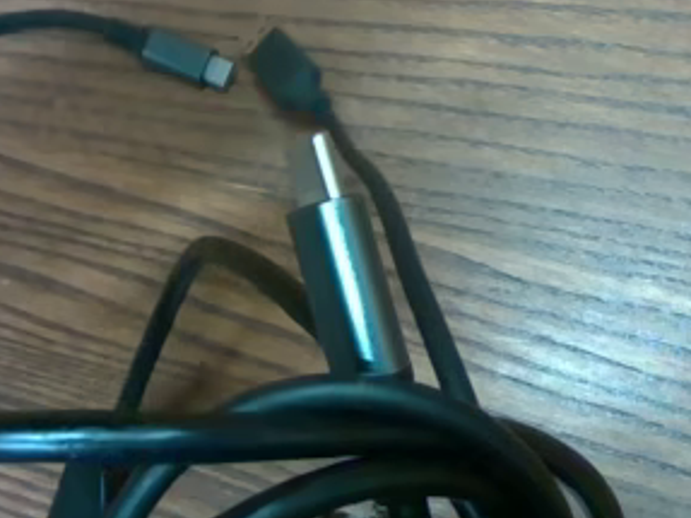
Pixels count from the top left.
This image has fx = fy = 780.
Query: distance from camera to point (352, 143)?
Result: 22.9 cm
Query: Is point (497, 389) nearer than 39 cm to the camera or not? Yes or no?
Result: yes
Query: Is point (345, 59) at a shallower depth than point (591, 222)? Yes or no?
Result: no
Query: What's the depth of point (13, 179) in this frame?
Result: 25.4 cm
